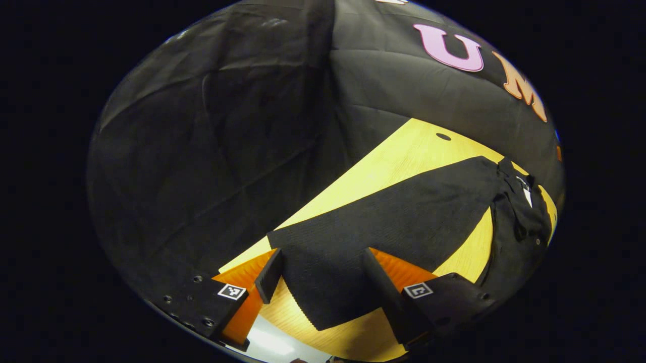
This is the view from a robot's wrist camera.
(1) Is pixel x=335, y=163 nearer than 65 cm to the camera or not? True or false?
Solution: False.
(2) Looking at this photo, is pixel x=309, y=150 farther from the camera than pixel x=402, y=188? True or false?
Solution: True.
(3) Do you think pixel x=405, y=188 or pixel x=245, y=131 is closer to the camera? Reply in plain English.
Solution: Of pixel x=245, y=131 and pixel x=405, y=188, the one nearer the lens is pixel x=405, y=188.
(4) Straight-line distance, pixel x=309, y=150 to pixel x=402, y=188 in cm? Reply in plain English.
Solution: From pixel x=309, y=150 to pixel x=402, y=188 it is 49.7 cm.
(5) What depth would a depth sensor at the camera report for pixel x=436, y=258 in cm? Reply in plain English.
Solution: The camera is separated from pixel x=436, y=258 by 11.9 cm.
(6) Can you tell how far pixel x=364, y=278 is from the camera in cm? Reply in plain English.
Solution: Measured from the camera, pixel x=364, y=278 is 11.6 cm away.
